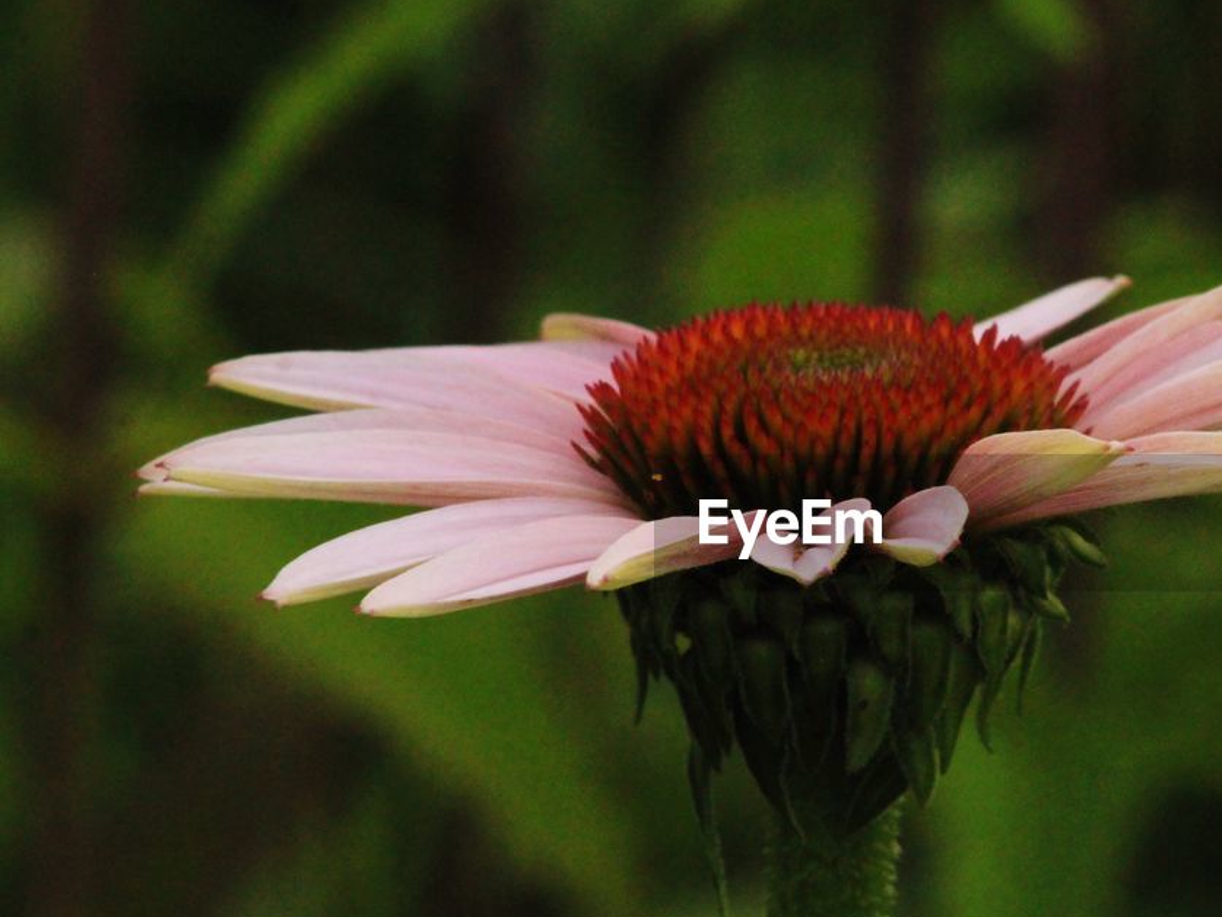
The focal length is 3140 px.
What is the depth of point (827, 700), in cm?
21.8
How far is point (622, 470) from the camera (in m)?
0.24
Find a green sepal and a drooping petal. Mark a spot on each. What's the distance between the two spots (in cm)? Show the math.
Green sepal: pixel (866, 713), depth ≈ 21.3 cm
Drooping petal: pixel (387, 467), depth ≈ 22.0 cm
Gap across the image ≈ 3.7 cm
Depth gap = 22.0 - 21.3 = 0.7 cm
Total distance = √(gap across the image² + depth gap²) = √(3.7² + 0.7²) = 3.8 cm
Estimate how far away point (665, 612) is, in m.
0.22
